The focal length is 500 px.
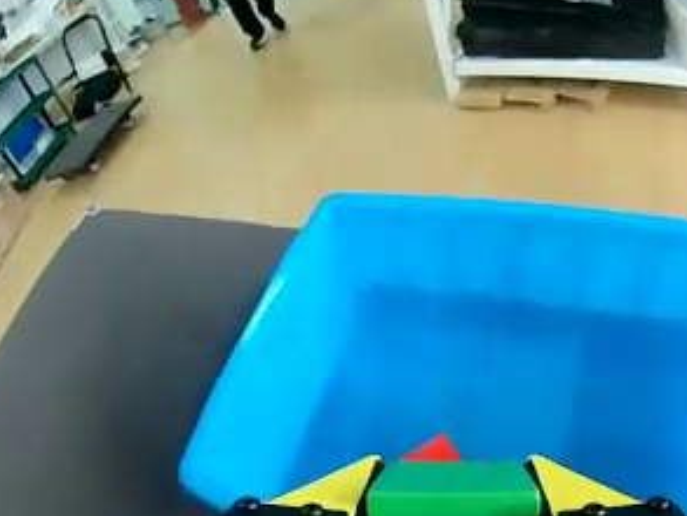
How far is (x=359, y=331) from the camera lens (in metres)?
0.289

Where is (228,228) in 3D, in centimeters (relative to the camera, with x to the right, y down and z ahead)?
(-10.2, -2.6, 42.9)

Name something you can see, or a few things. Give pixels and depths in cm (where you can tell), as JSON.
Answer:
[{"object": "red cube", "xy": [432, 451]}, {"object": "box", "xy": [498, 221], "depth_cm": 22.6}]

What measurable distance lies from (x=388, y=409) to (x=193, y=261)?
0.768 ft

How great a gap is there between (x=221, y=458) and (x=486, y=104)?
1.630 metres

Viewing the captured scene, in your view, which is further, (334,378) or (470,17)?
(470,17)

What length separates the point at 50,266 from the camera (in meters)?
0.508

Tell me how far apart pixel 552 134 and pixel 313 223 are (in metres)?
1.378

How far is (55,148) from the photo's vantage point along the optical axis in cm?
289.6

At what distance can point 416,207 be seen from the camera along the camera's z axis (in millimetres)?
245

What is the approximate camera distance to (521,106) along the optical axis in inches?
61.54

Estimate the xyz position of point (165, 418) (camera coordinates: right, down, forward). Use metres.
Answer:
(-0.130, 0.107, 0.320)

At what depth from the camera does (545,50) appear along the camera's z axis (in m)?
1.440

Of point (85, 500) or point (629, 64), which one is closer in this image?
point (85, 500)

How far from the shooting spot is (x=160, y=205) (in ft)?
6.456

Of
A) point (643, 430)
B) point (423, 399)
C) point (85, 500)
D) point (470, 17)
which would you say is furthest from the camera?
point (470, 17)

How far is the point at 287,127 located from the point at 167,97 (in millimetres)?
1268

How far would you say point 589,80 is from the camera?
147.0 cm
